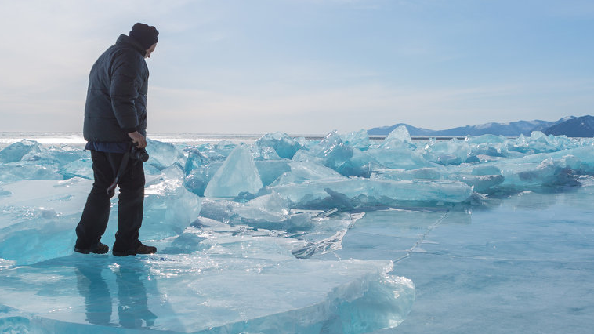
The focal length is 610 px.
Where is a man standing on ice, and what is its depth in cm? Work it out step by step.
Pixel: (117, 143)
Opposite edges: (114, 254), (135, 24)
Span in pixels = sqrt((135 - 114)^2 + (254 - 24)^2) = 231 px
Actual span ≈ 181.9 cm
Depth = focal length * actual span / span in pixels = 610 * 181.9 / 231 = 480.3 cm
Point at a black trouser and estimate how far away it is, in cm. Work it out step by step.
Pixel: (103, 203)
Opposite edges: (114, 249), (121, 153)
Span in pixels = sqrt((121 - 114)^2 + (249 - 153)^2) = 96 px
Actual span ≈ 78.2 cm
Depth = focal length * actual span / span in pixels = 610 * 78.2 / 96 = 496.9 cm
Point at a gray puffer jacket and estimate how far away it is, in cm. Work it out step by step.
Pixel: (117, 93)
Opposite edges: (107, 141), (128, 38)
Span in pixels = sqrt((128 - 107)^2 + (141 - 38)^2) = 105 px
Actual span ≈ 82.1 cm
Depth = focal length * actual span / span in pixels = 610 * 82.1 / 105 = 477.0 cm
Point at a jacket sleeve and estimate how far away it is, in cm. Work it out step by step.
Pixel: (124, 92)
Opposite edges: (121, 54), (127, 132)
Span in pixels = sqrt((127 - 121)^2 + (132 - 54)^2) = 78 px
Actual span ≈ 59.3 cm
Depth = focal length * actual span / span in pixels = 610 * 59.3 / 78 = 463.8 cm
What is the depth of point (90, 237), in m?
5.03
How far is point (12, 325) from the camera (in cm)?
302.5
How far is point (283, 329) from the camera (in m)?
3.02
